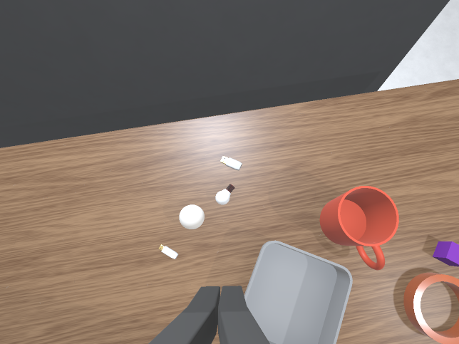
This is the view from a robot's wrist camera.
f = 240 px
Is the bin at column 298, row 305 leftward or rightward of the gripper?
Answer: right
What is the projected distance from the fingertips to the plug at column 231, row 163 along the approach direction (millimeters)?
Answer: about 320 millimetres
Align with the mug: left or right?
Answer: right
